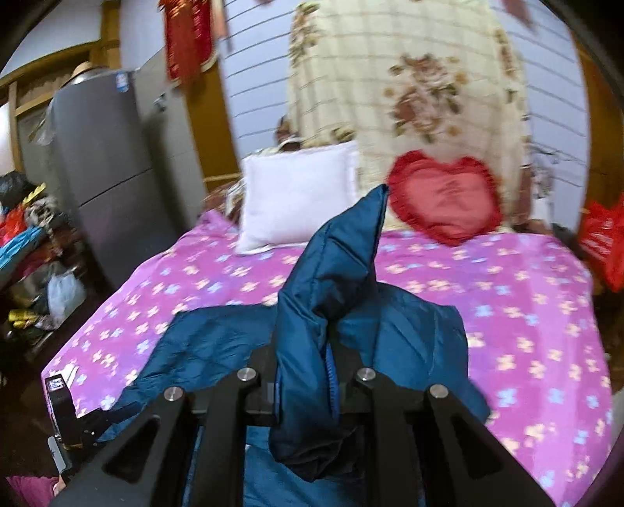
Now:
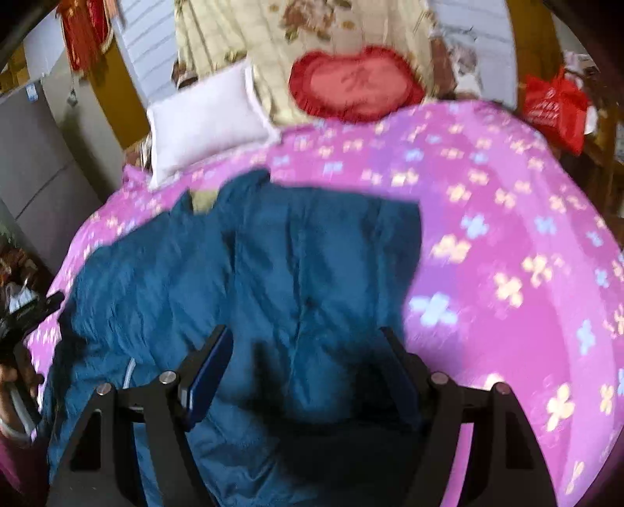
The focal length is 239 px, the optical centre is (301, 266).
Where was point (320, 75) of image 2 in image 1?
[417, 180]
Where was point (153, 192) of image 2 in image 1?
[238, 255]
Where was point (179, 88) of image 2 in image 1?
[281, 149]
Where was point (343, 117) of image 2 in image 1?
[429, 232]
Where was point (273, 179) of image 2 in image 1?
hidden
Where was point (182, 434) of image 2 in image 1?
on the gripper
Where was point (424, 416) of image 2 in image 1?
on the gripper
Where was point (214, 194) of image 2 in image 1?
hidden
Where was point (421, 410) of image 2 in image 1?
on the gripper
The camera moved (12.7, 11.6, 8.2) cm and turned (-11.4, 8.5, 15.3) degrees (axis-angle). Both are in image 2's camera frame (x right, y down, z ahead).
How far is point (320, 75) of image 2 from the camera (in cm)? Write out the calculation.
In image 1: (417, 180)
Lens distortion: too large to triangulate
Depth: about 61.5 cm
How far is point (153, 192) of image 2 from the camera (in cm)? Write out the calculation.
In image 1: (238, 255)
Lens distortion: too large to triangulate
Depth: about 59.9 cm
